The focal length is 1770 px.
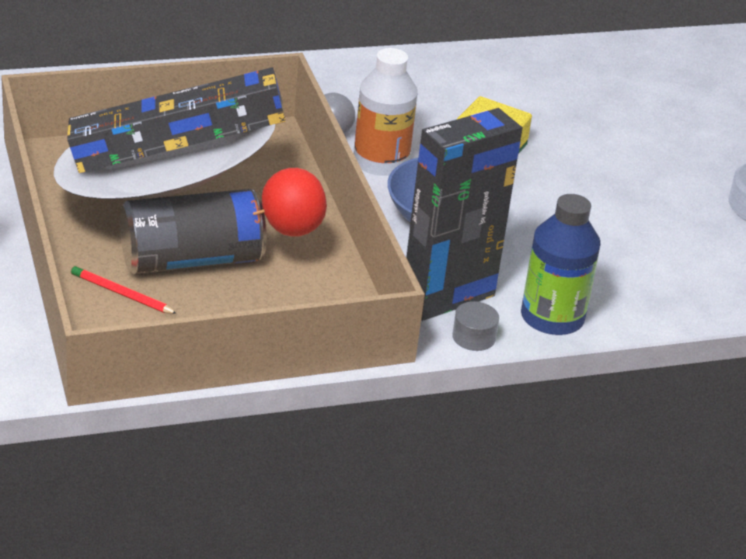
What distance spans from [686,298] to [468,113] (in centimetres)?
30.8

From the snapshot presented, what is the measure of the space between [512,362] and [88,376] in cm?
37.0

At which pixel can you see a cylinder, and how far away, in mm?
(475,326), 1536 mm

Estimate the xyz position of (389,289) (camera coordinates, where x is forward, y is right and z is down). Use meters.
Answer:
(1.560, 0.015, 0.009)

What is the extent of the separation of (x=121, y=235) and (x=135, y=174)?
63 mm

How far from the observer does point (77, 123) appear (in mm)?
1619

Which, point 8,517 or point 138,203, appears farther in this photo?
point 8,517

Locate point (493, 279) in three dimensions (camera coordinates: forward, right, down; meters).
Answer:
(1.596, 0.108, 0.000)

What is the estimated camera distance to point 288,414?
8.018 ft

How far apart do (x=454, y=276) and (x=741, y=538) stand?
3.067 feet

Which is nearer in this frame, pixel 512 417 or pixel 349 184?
pixel 349 184

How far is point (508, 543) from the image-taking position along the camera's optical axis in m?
2.28

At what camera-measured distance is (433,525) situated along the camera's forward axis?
229.8 centimetres

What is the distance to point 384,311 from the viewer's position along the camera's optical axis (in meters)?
1.48

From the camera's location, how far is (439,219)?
150.8 centimetres

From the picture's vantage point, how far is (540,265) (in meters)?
1.54

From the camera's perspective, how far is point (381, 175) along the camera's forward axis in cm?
175.2

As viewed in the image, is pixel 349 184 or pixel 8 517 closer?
pixel 349 184

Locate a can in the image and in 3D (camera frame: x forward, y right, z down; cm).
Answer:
(192, 230), at (155.8, -15.9, -4.3)
